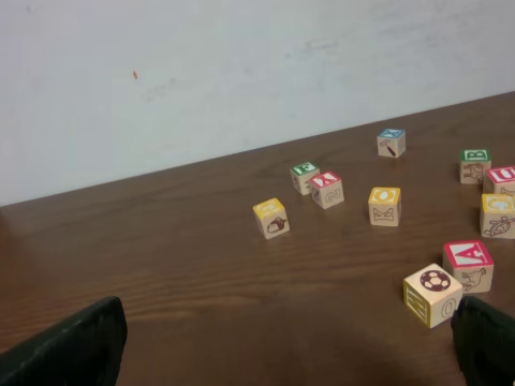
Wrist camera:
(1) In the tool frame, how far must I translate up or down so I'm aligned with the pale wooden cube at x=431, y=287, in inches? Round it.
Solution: down: 4
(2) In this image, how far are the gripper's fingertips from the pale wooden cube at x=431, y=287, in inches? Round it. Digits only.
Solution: 8
